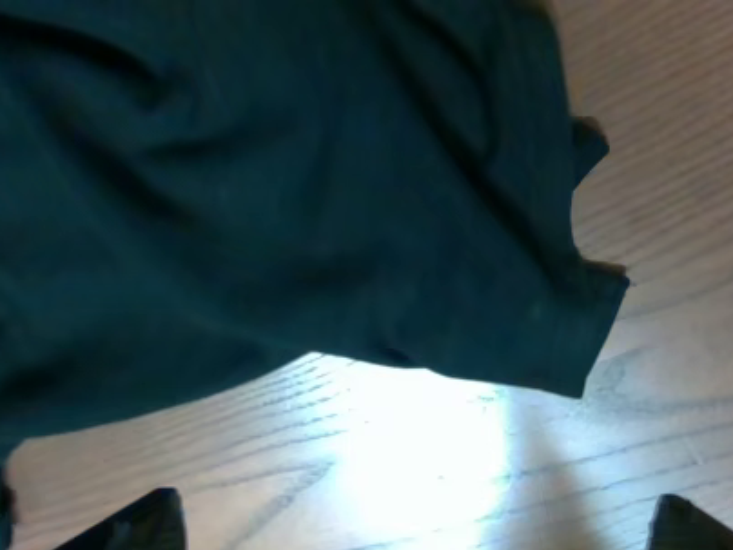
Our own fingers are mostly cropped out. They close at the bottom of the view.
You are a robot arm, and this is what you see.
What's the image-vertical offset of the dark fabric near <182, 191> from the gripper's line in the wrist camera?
0.8 inches up

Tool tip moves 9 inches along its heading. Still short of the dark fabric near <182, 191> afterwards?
No

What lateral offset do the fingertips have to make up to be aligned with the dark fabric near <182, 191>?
3.9 inches left

